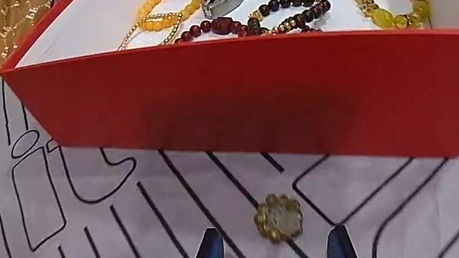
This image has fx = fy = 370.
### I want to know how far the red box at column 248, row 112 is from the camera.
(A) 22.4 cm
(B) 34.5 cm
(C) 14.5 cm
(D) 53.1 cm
(C)

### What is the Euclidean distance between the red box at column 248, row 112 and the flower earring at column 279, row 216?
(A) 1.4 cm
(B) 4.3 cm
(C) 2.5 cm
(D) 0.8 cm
(B)

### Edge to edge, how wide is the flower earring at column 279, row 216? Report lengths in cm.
1.9 cm.

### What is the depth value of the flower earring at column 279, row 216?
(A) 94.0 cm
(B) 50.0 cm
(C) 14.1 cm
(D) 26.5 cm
(C)

